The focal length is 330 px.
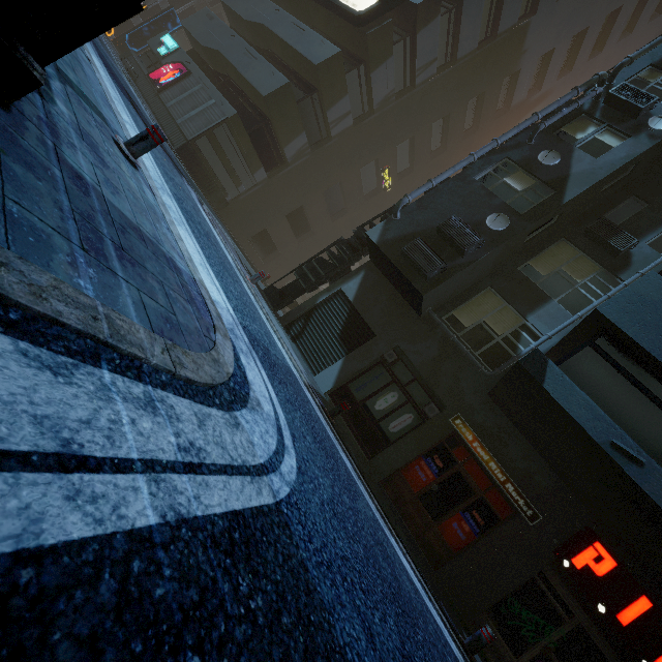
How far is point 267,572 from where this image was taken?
164cm

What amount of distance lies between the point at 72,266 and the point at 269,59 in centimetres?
2423

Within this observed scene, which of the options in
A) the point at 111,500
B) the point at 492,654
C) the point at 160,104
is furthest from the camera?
the point at 160,104

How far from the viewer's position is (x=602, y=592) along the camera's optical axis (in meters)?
7.17

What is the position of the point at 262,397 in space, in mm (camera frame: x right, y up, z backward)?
(-740, -717, -3559)

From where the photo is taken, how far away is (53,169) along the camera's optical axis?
2.16 m

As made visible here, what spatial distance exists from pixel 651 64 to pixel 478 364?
12.1 metres

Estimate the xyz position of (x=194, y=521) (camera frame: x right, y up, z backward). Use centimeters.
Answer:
(-56, -79, -137)

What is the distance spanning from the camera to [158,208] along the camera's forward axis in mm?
4508

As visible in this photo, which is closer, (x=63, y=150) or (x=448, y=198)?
(x=63, y=150)

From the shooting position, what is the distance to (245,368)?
3684mm

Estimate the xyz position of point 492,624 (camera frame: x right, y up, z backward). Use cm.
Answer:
(382, -691, -780)

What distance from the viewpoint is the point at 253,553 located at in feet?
5.35

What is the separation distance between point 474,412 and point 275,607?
9.01 meters

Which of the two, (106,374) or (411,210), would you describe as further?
(411,210)

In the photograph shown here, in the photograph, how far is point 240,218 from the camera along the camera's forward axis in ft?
67.4

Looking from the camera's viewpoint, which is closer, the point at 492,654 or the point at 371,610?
the point at 371,610

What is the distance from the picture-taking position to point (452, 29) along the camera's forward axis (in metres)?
18.9

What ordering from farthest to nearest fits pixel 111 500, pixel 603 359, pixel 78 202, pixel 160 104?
pixel 160 104 > pixel 603 359 > pixel 78 202 > pixel 111 500

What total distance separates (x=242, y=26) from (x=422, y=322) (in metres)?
22.8

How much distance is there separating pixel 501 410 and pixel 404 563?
17.2 ft

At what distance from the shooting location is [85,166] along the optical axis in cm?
277

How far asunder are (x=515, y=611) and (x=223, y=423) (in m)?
9.63
